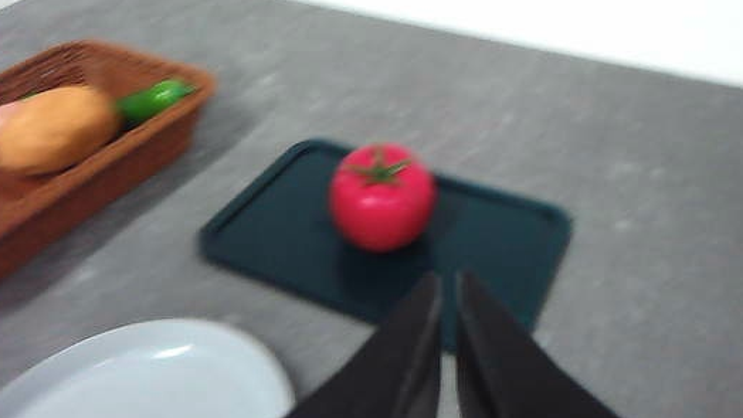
Before the grasp: does the tomato at (382,187) fit within a 10 centimeters grip aperture? Format: JSON
Answer: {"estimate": true}
How far back from the lens is the wicker basket, in cm? Format: JSON
Answer: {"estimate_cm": 43.6}
Is it the white plate or the tomato at (382,187) that's farther from the camera? Format: JSON
Answer: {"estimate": "tomato"}
